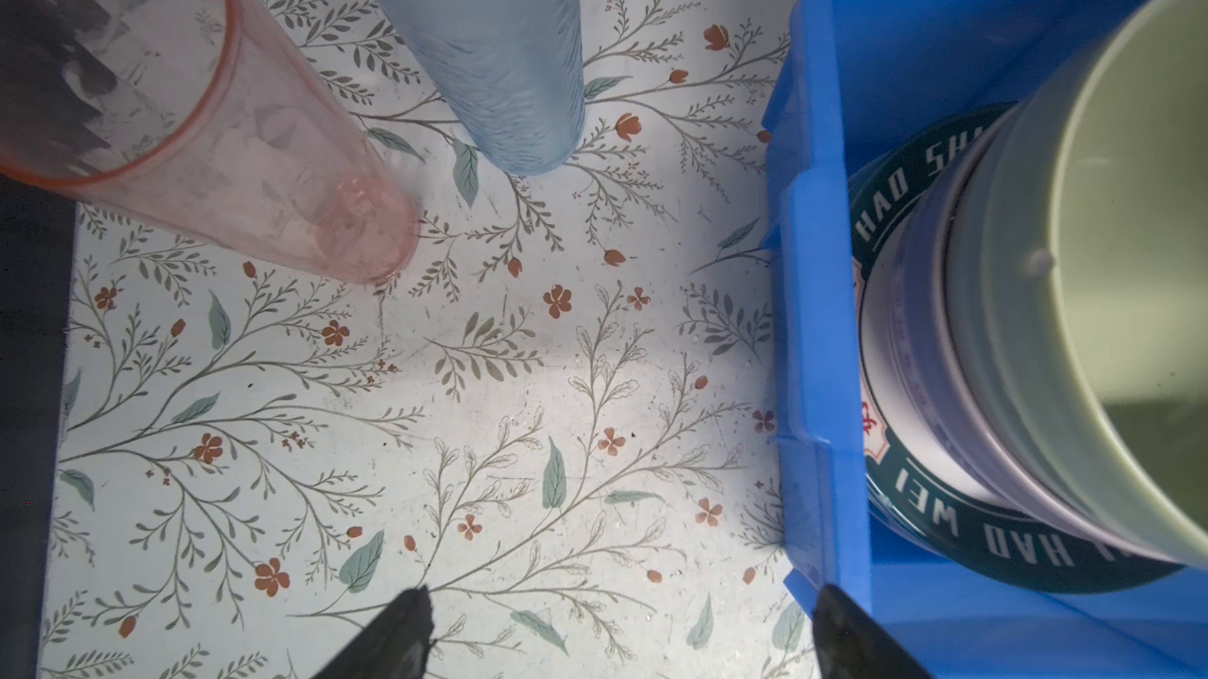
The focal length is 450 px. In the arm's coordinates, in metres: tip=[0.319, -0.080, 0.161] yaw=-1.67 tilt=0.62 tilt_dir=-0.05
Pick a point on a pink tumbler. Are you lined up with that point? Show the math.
Pink tumbler: pixel (203, 128)
Going straight down, the gripper lands at: (622, 503)
Error right in the image ≈ -0.113 m
Error up in the image ≈ 0.112 m
Image right, in the arm's axes = (cos(yaw), sin(yaw)) = (cos(-1.67), sin(-1.67)) = (-0.099, -0.995)
Image up, in the arm's axes = (-sin(yaw), cos(yaw)) = (0.995, -0.099)
Move = error right × image right + error up × image up = -0.113 × (-0.099, -0.995) + 0.112 × (0.995, -0.099) = (0.123, 0.101) m
Goal = tip + move = (0.319, -0.080) + (0.123, 0.101) = (0.442, 0.021) m
Length of the move = √(0.123² + 0.101²) = 0.159 m
Lined up (within 0.02 m)? 0.159 ≥ 0.02, so no
